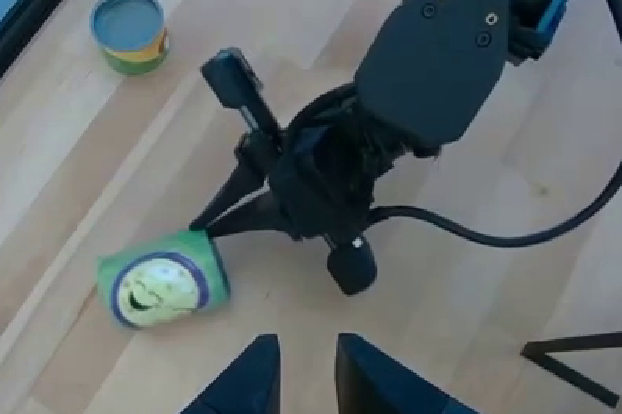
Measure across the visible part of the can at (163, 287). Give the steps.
True size ~ 6.0 cm
Opposite edges: (150, 241), (173, 319)
Size in pixels = sqrt((173 - 150)**2 + (319 - 241)**2) = 81 px
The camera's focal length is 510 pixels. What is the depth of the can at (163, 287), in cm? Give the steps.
Distance from the camera = focal length * true size / size in pixels = 510 * 6.0 / 81 = 37.8 cm
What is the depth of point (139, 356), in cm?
41.0
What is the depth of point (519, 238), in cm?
39.7
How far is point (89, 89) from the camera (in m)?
0.463
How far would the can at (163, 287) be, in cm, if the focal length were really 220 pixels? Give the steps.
Distance from the camera = focal length * true size / size in pixels = 220 * 6.0 / 81 = 16.3 cm
